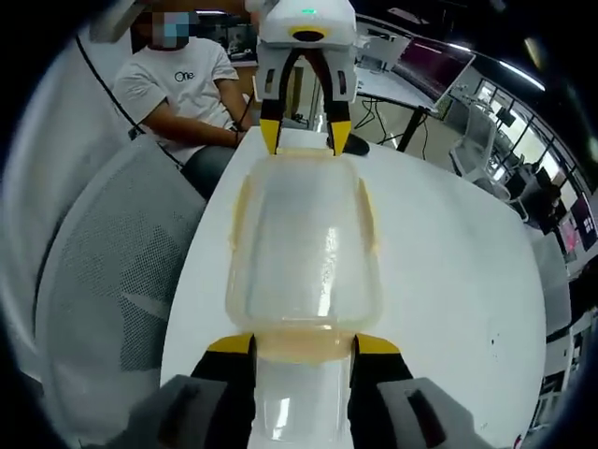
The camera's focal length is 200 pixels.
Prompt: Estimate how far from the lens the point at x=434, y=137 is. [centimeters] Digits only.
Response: 206.7

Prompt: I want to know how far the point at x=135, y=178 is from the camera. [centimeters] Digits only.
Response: 19.2

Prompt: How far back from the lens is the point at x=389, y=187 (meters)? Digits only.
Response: 0.375

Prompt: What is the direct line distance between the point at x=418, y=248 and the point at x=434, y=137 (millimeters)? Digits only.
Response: 2872

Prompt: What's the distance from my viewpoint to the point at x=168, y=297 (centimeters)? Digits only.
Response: 24.9

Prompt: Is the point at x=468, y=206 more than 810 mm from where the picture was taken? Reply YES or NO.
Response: NO.

